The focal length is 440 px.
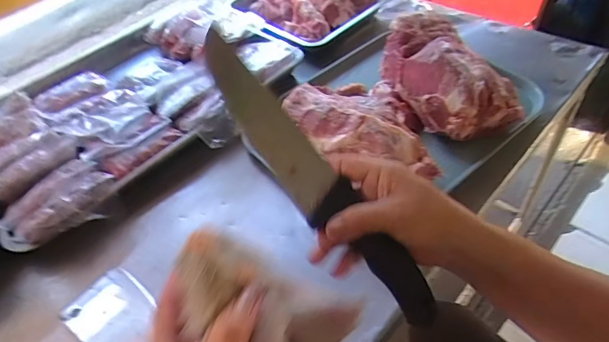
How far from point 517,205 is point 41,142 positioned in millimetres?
1090

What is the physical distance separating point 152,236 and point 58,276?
0.487ft

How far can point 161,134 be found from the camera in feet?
2.459

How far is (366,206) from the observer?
355 millimetres

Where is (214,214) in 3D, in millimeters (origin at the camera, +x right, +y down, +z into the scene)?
(-139, 66, 685)

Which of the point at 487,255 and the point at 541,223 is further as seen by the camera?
the point at 541,223

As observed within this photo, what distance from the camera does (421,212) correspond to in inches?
13.71

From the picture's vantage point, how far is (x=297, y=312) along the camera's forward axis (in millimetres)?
333

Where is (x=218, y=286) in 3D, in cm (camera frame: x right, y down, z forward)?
(-5.3, 7.2, 27.6)

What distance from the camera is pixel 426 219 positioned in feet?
1.137

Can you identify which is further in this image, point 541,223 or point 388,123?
point 541,223

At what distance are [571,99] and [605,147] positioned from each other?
103.6cm

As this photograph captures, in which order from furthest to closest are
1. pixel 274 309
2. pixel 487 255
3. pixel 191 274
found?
pixel 487 255
pixel 274 309
pixel 191 274

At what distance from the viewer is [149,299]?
59.0cm

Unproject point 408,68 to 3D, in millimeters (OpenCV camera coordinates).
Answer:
(171, -168, 728)

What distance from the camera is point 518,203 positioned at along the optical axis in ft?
3.816

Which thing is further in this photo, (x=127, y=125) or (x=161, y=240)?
(x=127, y=125)

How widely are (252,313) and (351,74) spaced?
0.695 m

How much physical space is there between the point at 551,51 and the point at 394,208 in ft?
2.274

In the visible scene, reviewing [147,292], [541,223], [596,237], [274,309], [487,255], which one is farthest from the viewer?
[541,223]

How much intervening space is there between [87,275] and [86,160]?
0.169m

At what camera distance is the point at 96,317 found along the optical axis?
580 millimetres

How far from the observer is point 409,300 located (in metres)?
0.368
